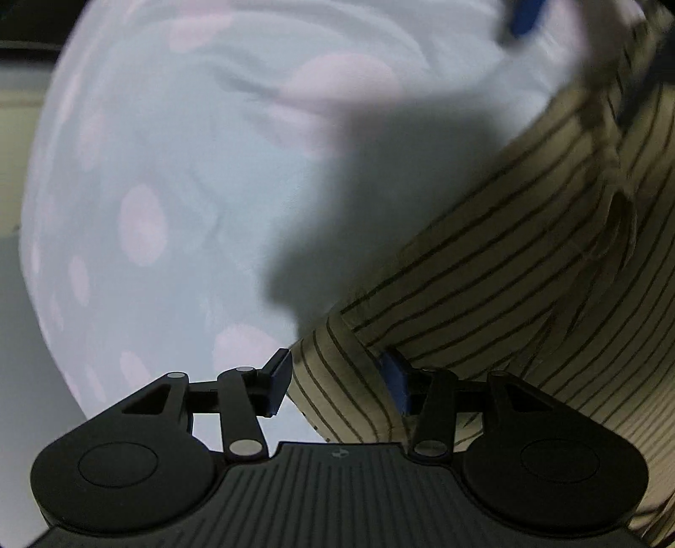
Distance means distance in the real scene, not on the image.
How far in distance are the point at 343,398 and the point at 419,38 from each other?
0.539 ft

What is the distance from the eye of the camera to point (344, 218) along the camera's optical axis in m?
0.124

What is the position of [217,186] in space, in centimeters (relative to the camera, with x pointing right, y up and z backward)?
(-6.0, 4.4, -13.9)

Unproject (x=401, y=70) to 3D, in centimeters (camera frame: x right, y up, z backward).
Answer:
(2.4, 7.9, -9.8)

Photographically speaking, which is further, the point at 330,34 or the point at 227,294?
the point at 227,294

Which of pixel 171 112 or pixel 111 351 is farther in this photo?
pixel 111 351

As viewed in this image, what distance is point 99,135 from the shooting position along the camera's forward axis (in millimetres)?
174

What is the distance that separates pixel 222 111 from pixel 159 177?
5.7 centimetres

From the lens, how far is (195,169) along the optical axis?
0.466ft

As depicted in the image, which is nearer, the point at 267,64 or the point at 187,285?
the point at 267,64

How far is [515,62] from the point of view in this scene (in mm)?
81

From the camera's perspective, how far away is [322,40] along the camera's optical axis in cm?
10.4

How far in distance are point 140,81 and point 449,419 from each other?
0.817 feet

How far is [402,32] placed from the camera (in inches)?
3.61

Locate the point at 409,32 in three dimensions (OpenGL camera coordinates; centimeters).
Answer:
(2.7, 9.5, -9.1)

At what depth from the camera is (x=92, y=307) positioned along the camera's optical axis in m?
0.232

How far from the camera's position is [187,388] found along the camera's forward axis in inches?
3.20

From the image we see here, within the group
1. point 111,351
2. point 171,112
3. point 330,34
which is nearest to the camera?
point 330,34

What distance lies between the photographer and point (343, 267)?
0.429ft

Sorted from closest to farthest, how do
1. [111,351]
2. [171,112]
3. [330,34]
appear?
[330,34] → [171,112] → [111,351]

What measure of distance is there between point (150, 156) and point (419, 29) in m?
0.161

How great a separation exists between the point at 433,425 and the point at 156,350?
0.201 m

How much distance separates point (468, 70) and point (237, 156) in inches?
4.21
